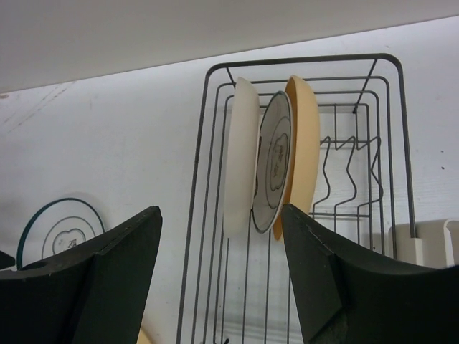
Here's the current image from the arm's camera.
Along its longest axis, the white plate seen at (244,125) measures 0.16 metres.
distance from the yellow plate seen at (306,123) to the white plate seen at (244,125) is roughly 0.06 metres
